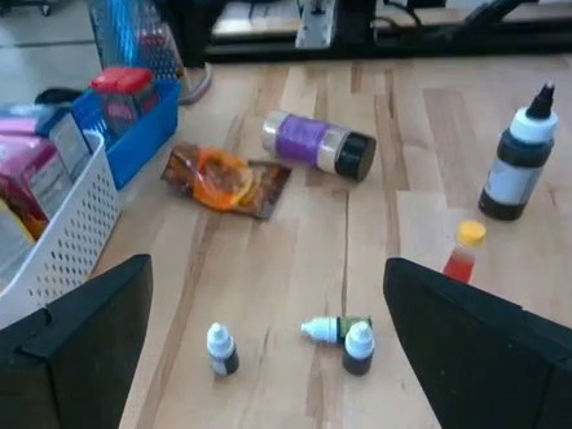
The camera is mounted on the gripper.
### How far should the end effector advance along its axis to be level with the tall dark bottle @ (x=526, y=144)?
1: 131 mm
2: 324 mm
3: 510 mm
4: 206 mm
4

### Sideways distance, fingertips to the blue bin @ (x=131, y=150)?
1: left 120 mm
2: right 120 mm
1

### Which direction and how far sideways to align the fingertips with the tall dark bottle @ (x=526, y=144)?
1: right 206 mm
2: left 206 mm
1

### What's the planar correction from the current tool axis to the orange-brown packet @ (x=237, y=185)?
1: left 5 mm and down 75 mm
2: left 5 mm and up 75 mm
1

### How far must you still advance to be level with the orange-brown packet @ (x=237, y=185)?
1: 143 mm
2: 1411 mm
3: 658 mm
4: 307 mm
4

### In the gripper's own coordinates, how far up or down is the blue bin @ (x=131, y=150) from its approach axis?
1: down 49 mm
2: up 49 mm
1

